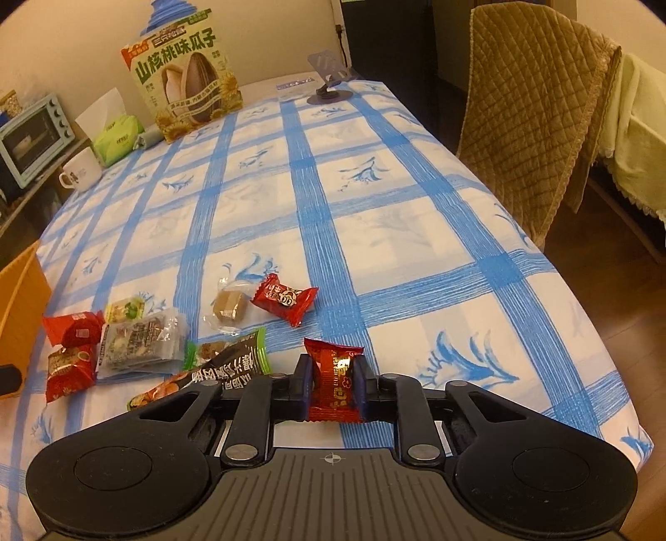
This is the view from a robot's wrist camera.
Please report how much more distance separates the camera from point (x=559, y=78) than from point (x=396, y=332).
[A] 4 centimeters
[B] 44 centimeters
[C] 20 centimeters
[D] 9 centimeters

C

I need the depth offset of point (x=94, y=137) relative to point (x=466, y=530), please.
[A] 50 centimeters
[B] 108 centimeters
[C] 500 centimeters
[D] 233 centimeters

A

Let me know the depth of point (x=282, y=61).
[A] 178 centimeters
[B] 100 centimeters
[C] 56 centimeters
[D] 31 centimeters

B

Can you estimate how far point (x=364, y=38) is from point (x=94, y=137)?
[A] 118 centimeters
[B] 56 centimeters
[C] 39 centimeters
[D] 82 centimeters

D

Which one is more in the foreground, point (x=341, y=73) or point (x=364, y=38)?
[A] point (x=341, y=73)
[B] point (x=364, y=38)

A

If you stretched a string from point (x=396, y=332) straight to point (x=341, y=73), how long would it be?
[A] 255 centimeters
[B] 147 centimeters
[C] 49 centimeters
[D] 85 centimeters

C

